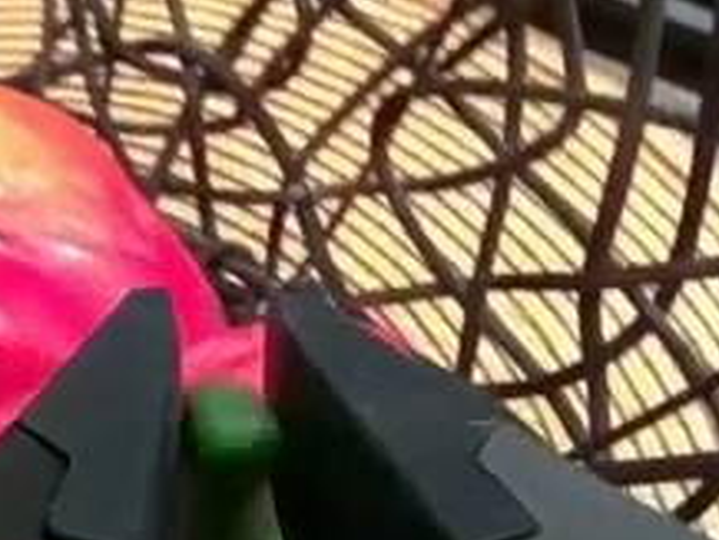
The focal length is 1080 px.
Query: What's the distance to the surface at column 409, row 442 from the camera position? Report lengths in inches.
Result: I'd say 3.0 inches.
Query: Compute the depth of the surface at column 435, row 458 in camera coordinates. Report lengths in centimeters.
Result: About 7.3 centimeters from the camera.
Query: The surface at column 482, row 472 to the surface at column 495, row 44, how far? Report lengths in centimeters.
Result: 15.9 centimeters
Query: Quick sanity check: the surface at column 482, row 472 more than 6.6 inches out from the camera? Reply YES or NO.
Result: NO.
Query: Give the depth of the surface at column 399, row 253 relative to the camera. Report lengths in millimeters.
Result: About 210 millimeters.
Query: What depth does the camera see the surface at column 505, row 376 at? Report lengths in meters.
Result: Maybe 0.202 meters.
